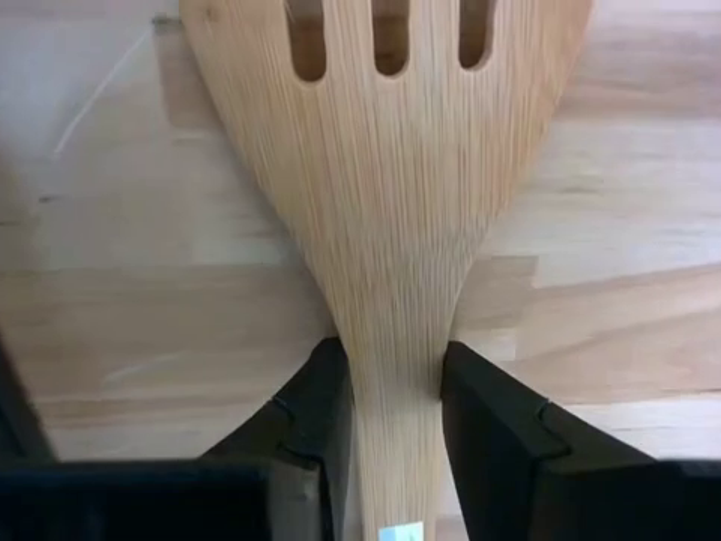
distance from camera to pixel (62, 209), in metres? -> I'd estimate 0.081 m.
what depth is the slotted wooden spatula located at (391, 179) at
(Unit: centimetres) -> Roughly 8.3 cm from the viewpoint.
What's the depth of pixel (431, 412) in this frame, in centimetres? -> The depth is 10.3 cm.
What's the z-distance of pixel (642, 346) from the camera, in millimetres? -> Its depth is about 91 mm.
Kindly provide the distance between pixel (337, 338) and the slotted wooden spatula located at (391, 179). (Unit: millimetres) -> About 35 mm.
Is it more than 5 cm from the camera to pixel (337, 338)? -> yes
